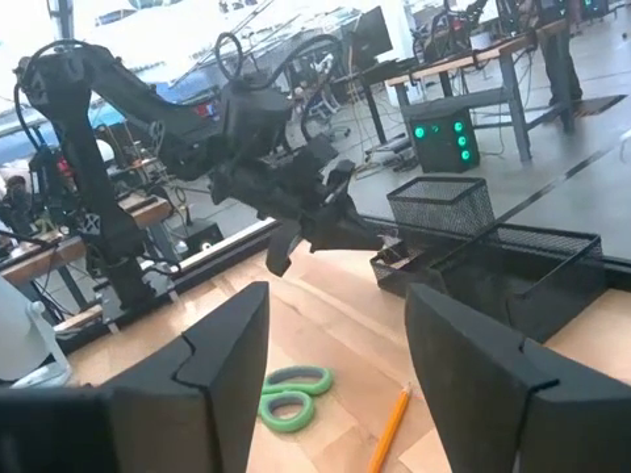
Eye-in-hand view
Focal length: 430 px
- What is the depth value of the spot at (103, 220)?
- The spot at (103, 220) lies at roughly 0.65 m from the camera.
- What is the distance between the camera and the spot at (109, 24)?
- The spot at (109, 24) is at a depth of 3.85 m.
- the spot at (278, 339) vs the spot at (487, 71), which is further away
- Between the spot at (278, 339) and the spot at (487, 71), the greater distance from the camera belongs to the spot at (487, 71).
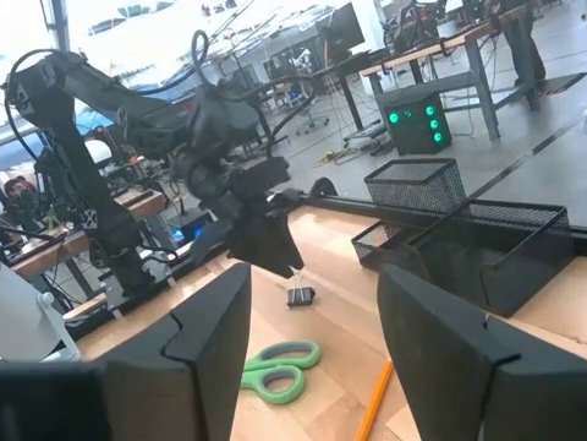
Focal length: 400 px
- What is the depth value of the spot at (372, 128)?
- The spot at (372, 128) lies at roughly 4.25 m from the camera.
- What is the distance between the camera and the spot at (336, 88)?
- The spot at (336, 88) is at a depth of 4.32 m.
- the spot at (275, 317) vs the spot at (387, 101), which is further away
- Between the spot at (275, 317) and the spot at (387, 101), the greater distance from the camera belongs to the spot at (387, 101).
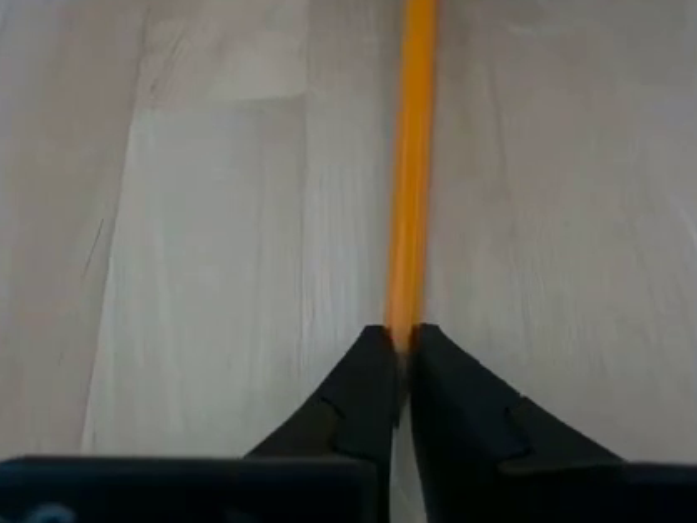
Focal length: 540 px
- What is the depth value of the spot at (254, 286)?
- The spot at (254, 286) lies at roughly 0.09 m from the camera.
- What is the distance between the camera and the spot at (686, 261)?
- The spot at (686, 261) is at a depth of 0.09 m.
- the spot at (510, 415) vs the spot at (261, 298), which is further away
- Between the spot at (510, 415) and the spot at (261, 298), the greater distance from the camera belongs to the spot at (261, 298).
